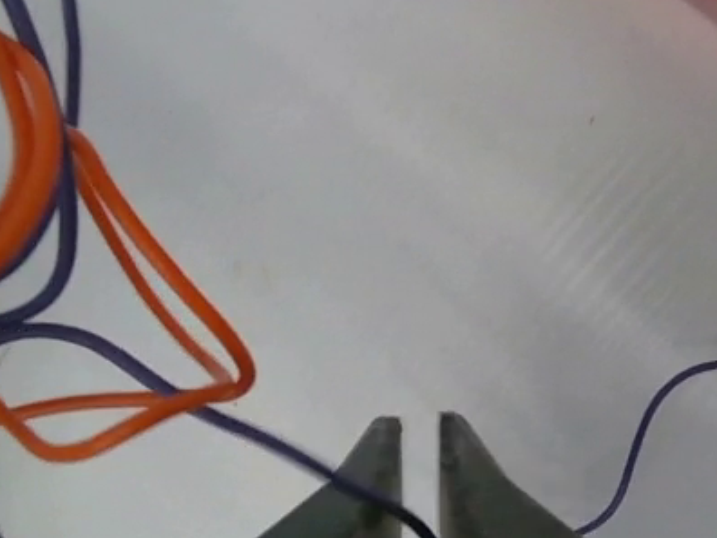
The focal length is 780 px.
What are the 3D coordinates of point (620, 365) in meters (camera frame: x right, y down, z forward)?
(0.064, 0.023, 0.186)

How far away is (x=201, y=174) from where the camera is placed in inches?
10.33

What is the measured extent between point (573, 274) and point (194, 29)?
155 mm

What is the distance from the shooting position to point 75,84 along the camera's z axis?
29.8cm

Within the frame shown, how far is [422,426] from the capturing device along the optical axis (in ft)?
0.690

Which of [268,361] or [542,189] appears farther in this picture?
[268,361]

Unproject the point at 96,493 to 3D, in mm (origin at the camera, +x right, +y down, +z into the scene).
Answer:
(-88, 76, 268)

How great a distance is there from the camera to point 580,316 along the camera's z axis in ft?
0.634

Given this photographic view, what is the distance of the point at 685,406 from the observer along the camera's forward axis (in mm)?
177

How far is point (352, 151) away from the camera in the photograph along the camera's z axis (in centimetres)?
23.4

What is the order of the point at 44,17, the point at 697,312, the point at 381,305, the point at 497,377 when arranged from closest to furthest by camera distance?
1. the point at 697,312
2. the point at 497,377
3. the point at 381,305
4. the point at 44,17

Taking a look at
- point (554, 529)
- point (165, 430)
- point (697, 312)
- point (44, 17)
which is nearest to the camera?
point (554, 529)

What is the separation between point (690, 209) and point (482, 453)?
98mm

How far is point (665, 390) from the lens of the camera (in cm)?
18.0

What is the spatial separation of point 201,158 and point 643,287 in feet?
0.486

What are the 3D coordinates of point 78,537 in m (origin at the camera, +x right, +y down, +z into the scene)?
(-0.096, 0.092, 0.270)

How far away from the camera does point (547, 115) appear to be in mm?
205

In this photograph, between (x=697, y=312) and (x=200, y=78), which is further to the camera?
(x=200, y=78)

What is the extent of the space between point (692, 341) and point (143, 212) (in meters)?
0.181

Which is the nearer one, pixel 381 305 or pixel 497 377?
pixel 497 377

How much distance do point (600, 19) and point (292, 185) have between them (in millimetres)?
100

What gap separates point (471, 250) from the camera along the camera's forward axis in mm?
211

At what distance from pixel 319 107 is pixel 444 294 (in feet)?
0.234
